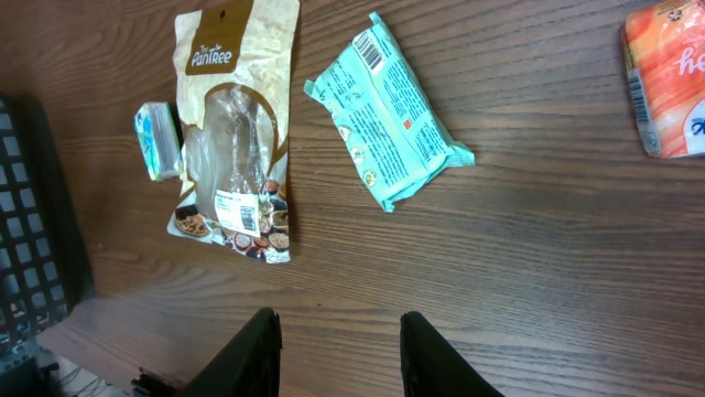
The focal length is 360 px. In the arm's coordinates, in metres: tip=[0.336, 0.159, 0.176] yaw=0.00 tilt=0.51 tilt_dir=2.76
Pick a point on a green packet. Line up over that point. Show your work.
Green packet: pixel (402, 147)
Going straight down, the gripper lands at: (470, 190)
Gap right in the image ≈ -0.043 m
Gap up in the image ≈ 0.030 m
Image right, in the arm's axes = (cos(yaw), sin(yaw)) = (cos(0.00), sin(0.00)) = (1.000, 0.000)
Image up, in the arm's axes = (-sin(yaw), cos(yaw)) = (0.000, 1.000)
Move = gap right × image right + gap up × image up = -0.043 × (1.000, 0.000) + 0.030 × (0.000, 1.000) = (-0.043, 0.030) m
Goal = tip + move = (0.336, 0.159) + (-0.043, 0.030) = (0.293, 0.189) m
Length of the move = √((-0.043)² + 0.030²) = 0.052 m
Lined up before the move (within 0.02 m)? 0.052 ≥ 0.02, so no
